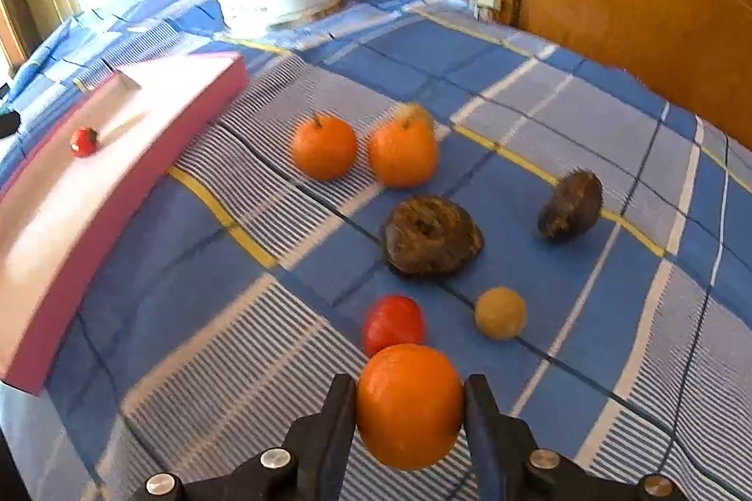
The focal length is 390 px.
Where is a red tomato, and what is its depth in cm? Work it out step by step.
Pixel: (394, 324)
Opposite edges: (362, 330), (422, 315)
Size in the image = √((422 - 362)² + (330 - 315)²) = 62 px
True size ≈ 2.6 cm
Distance from the camera = focal length · true size / size in the image = 390 · 2.6 / 62 = 16.4 cm
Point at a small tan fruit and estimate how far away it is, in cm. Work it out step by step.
Pixel: (501, 314)
Opposite edges: (500, 286), (500, 340)
Size in the image = 340 - 286 = 54 px
True size ≈ 2.4 cm
Distance from the camera = focal length · true size / size in the image = 390 · 2.4 / 54 = 17.3 cm
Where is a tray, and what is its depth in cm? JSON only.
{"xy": [119, 195], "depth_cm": 18.6}
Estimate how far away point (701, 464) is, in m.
0.139
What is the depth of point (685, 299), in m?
0.188
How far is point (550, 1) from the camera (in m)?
0.329
